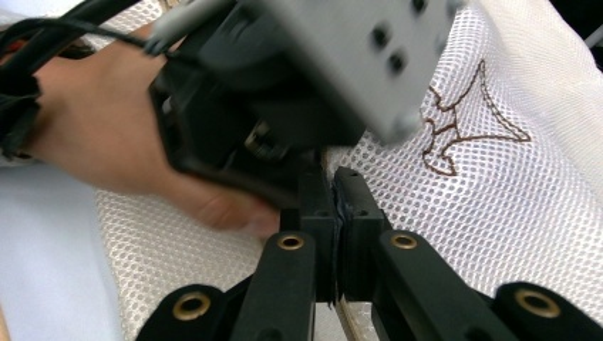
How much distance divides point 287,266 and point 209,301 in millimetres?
20

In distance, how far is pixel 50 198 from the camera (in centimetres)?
17.1

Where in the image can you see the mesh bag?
(498, 198)

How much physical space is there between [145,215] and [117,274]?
3.3 cm

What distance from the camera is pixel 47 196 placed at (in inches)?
6.76

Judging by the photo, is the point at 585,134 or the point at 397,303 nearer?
the point at 397,303

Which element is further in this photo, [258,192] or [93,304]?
[93,304]

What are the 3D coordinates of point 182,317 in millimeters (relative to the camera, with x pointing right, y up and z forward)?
(-25, -31, 64)

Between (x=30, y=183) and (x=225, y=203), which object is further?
(x=30, y=183)

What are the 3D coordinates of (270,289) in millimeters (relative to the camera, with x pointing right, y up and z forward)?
(-7, -27, 69)

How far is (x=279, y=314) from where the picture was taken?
62mm

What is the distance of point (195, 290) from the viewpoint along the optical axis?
0.07m

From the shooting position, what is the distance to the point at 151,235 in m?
0.17

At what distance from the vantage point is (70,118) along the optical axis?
0.10 m

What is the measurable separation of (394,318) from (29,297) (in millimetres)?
170

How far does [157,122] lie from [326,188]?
0.06 metres

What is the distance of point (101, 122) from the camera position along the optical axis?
0.10 metres

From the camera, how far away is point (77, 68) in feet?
0.34
